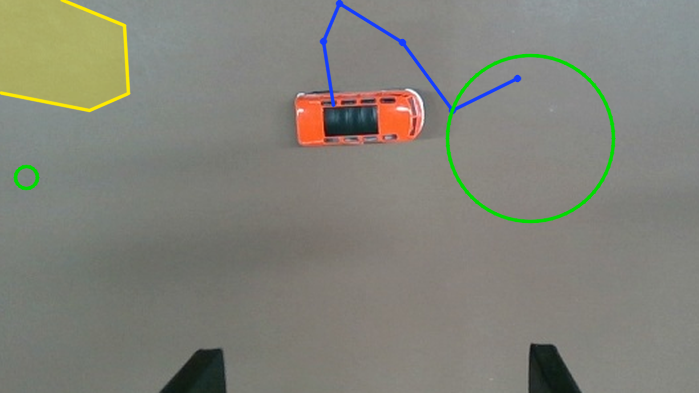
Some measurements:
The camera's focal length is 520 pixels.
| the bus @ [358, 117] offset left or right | Left 1.6 in. |
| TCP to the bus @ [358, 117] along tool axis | 12.7 in. |
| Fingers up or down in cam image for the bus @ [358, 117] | Up. |
